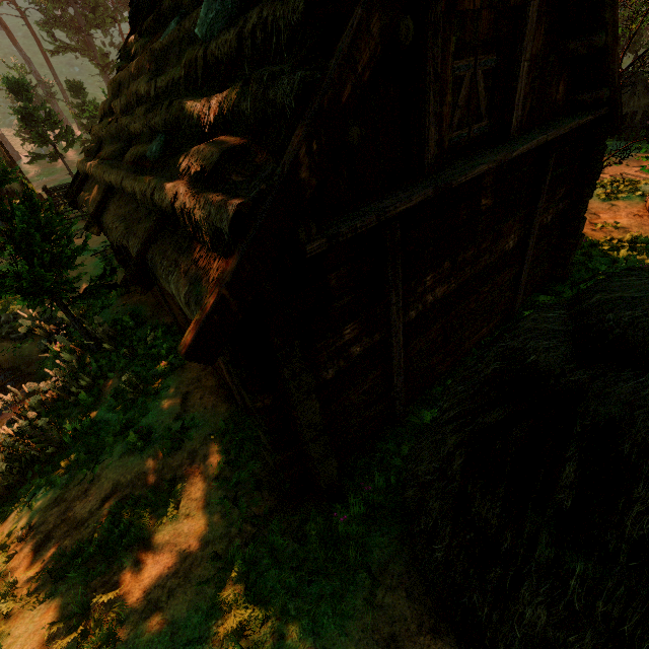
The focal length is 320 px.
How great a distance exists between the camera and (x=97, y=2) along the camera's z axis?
41.6 metres

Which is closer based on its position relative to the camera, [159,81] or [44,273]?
[159,81]

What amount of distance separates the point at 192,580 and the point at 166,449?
7.90ft

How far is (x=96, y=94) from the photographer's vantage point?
60969 millimetres

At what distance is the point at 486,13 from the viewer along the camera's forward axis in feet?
12.9

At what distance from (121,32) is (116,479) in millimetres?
68101

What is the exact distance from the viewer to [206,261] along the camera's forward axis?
9.95 ft

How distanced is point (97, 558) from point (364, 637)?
3802mm

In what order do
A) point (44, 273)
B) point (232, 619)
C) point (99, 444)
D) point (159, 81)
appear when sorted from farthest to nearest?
point (44, 273), point (99, 444), point (159, 81), point (232, 619)

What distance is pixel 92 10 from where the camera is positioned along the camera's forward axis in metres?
41.8

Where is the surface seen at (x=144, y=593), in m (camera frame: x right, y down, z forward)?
(-2.17, 3.25, 3.92)

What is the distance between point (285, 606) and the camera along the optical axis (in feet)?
11.4

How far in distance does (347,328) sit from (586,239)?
9087 mm

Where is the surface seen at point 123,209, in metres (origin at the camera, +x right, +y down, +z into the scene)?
(-3.49, -2.00, 5.63)

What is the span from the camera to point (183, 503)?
5.05 metres

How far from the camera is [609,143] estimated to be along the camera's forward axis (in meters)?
16.9

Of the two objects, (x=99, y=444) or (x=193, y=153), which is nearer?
(x=193, y=153)

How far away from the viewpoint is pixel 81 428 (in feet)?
23.6

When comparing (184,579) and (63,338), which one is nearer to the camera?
(184,579)

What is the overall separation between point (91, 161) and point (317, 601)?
11415 millimetres

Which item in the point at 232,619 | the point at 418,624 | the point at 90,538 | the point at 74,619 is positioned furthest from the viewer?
the point at 90,538

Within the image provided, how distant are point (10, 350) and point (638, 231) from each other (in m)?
21.1

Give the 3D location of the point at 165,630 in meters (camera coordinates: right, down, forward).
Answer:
(-1.72, 3.31, 3.52)
